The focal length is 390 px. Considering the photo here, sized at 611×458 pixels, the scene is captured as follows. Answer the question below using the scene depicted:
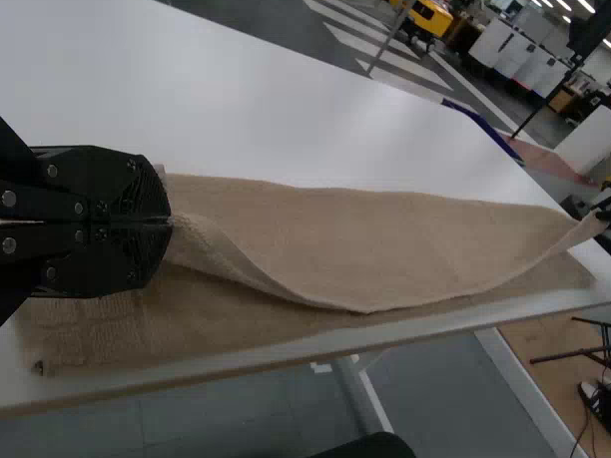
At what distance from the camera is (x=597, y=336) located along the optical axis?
2.080 metres

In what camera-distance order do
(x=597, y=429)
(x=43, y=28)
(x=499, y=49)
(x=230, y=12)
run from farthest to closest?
(x=499, y=49)
(x=230, y=12)
(x=597, y=429)
(x=43, y=28)

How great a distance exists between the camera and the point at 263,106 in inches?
20.93

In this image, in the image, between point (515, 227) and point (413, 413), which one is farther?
point (413, 413)

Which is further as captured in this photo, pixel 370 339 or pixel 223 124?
pixel 223 124

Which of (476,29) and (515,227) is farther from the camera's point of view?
(476,29)

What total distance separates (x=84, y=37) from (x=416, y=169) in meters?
0.490

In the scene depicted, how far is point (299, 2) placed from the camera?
16.582 ft

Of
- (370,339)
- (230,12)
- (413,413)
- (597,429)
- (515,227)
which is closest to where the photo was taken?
(370,339)

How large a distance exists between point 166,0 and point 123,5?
2867mm

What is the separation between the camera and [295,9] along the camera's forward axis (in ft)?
15.424

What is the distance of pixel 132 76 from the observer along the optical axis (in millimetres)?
430

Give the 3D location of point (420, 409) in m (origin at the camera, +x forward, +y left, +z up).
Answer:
(1.332, -0.389, -0.611)

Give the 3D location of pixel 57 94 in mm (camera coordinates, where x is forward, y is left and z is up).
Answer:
(350, 226, 123)

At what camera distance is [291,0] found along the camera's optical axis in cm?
492.7

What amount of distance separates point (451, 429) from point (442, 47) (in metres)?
8.826

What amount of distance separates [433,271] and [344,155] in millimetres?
206

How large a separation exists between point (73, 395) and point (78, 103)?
269mm

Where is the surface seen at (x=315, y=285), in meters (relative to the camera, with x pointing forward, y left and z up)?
(0.345, -0.009, -0.050)

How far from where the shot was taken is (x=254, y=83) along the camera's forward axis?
0.566 m

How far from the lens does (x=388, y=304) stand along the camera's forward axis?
1.218ft

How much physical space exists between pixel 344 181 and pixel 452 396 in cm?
126.1

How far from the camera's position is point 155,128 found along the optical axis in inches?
15.23
